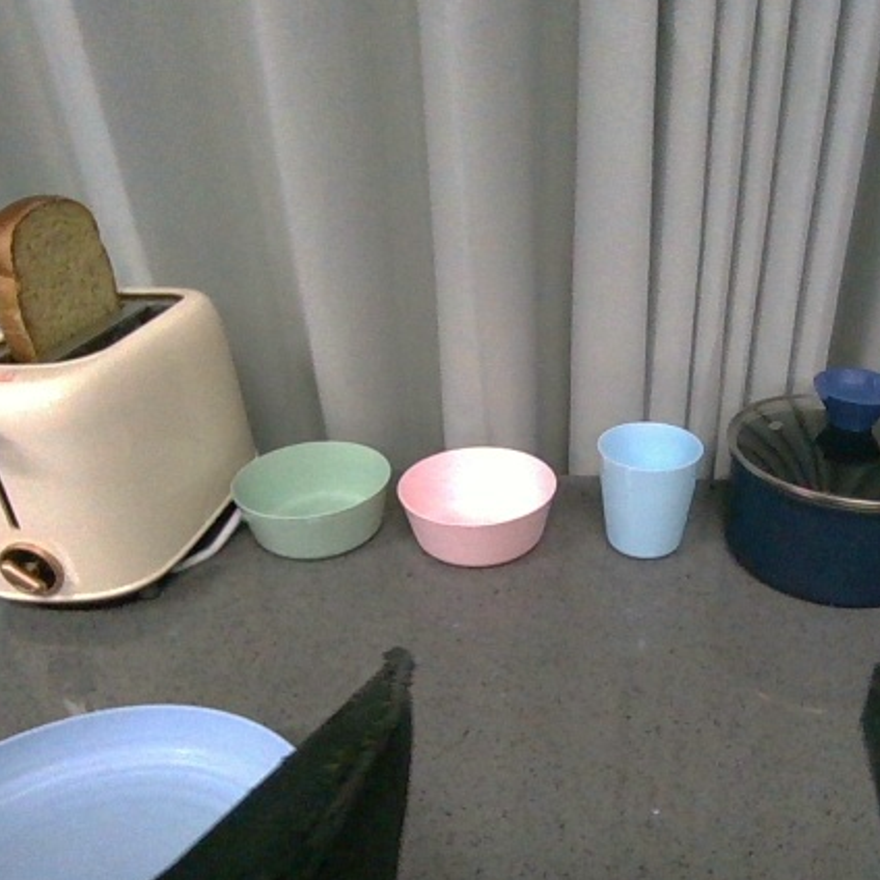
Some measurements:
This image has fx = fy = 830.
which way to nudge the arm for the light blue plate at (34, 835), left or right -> Left, I think.
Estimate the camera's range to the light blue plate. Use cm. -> The depth is 38.5 centimetres.
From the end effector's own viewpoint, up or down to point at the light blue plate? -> Go down to aim at the light blue plate.
